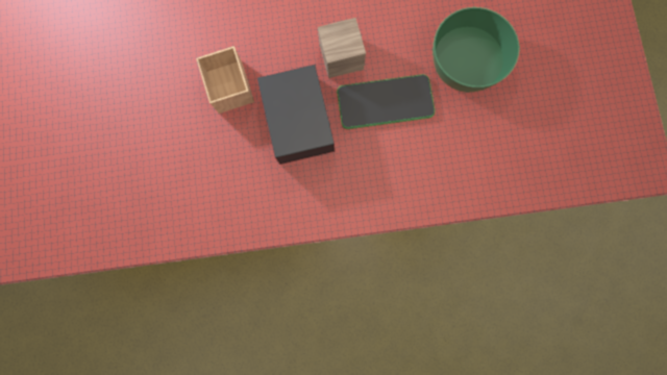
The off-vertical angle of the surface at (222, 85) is 90 degrees.
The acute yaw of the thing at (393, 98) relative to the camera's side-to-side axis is 8 degrees.
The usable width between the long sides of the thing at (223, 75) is 2 in.
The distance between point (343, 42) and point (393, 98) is 4 in.
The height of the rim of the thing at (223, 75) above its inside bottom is 2 in.
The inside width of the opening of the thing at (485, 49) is 5 in.
